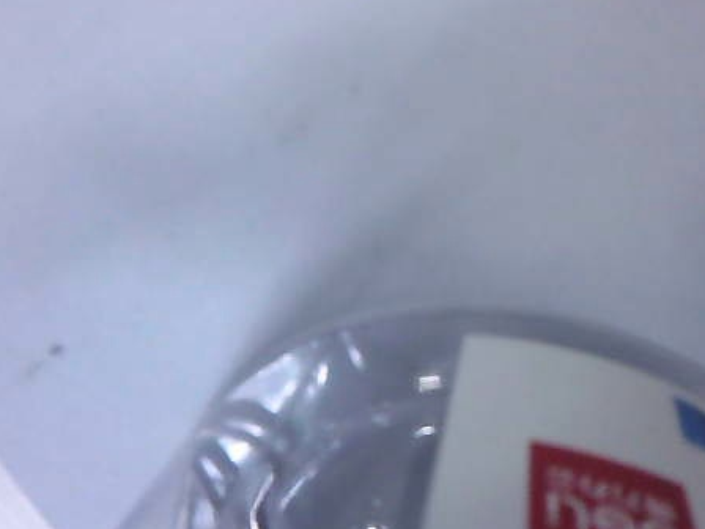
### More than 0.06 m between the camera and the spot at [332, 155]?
yes

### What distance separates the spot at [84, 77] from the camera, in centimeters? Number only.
8.9

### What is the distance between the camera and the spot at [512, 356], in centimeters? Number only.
8.2

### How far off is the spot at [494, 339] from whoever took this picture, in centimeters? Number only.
8.4

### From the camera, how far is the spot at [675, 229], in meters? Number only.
0.078

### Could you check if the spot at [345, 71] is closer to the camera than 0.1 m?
yes

